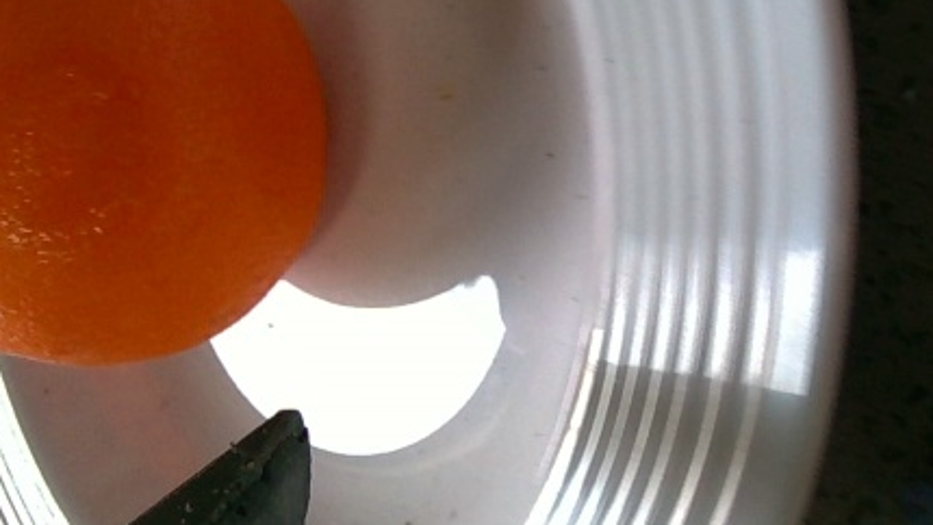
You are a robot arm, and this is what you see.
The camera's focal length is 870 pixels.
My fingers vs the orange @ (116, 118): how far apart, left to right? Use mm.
Left: 71 millimetres
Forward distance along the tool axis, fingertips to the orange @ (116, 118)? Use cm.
3.0 centimetres
